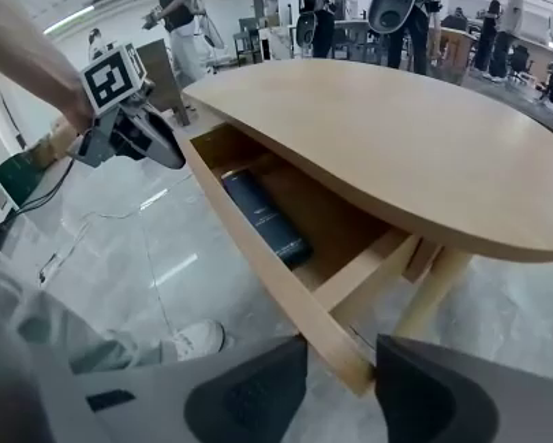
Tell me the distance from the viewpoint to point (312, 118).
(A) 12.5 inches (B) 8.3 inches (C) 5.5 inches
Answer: B
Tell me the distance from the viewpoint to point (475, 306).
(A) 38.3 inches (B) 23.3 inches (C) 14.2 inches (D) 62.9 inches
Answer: C
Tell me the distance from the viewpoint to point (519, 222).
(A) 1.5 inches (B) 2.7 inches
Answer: B
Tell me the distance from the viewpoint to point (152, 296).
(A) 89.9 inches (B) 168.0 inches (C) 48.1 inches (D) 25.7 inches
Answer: D
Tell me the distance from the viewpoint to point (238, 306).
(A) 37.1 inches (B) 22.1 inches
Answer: B
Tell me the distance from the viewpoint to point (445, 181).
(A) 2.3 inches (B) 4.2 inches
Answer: B
